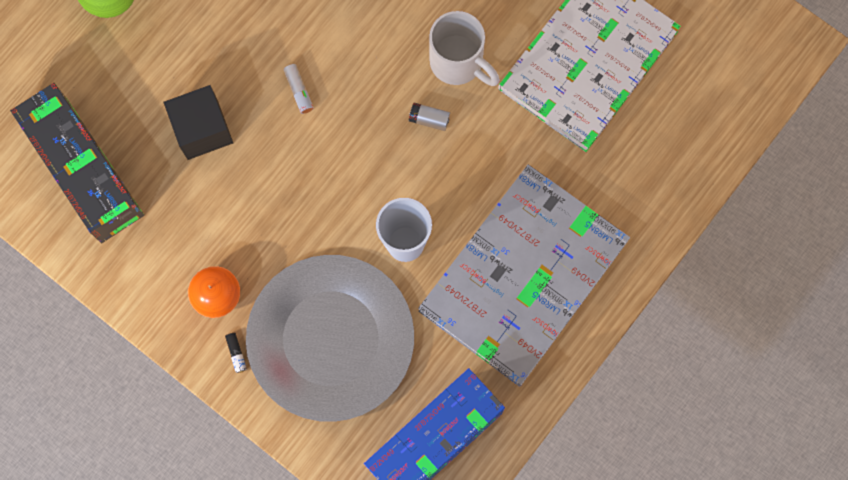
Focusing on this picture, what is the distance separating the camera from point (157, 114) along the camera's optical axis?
1.885m

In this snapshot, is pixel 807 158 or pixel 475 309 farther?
pixel 807 158

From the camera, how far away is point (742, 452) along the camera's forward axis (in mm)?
2558

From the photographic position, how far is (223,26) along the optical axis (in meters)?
1.910

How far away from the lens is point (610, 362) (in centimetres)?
259.4

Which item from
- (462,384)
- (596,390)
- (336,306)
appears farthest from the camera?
(596,390)

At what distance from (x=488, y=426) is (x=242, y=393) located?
1.029 ft

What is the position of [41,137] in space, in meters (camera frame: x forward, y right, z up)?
(1.810, -0.485, 0.130)

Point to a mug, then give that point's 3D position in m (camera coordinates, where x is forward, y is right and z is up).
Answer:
(459, 50), at (1.897, 0.047, 0.252)

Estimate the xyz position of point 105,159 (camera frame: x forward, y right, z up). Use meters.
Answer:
(1.812, -0.405, 0.102)

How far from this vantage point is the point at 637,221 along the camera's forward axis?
6.068ft

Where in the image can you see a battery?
(235,352)

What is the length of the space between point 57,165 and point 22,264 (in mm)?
895

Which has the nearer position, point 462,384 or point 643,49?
point 462,384

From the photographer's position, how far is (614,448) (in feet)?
8.404

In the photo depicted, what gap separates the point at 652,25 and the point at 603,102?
0.126m

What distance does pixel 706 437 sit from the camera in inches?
100.96

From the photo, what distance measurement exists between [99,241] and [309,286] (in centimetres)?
27.7

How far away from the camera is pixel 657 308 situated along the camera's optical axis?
2615mm
